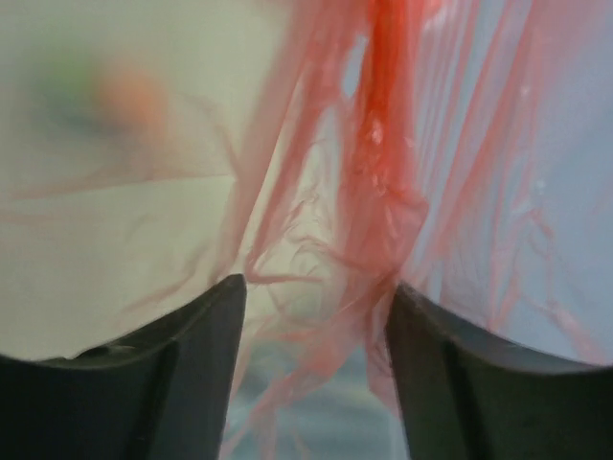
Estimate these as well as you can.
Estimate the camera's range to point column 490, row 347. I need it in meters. About 0.078 m from the camera.
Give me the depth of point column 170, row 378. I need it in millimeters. That's 73 mm.
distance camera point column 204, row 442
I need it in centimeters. Depth: 9.6 cm.
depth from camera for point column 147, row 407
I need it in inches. Its depth is about 2.5 in.
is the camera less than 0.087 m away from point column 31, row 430 yes
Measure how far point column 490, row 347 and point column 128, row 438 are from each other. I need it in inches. My estimate is 2.8 in.
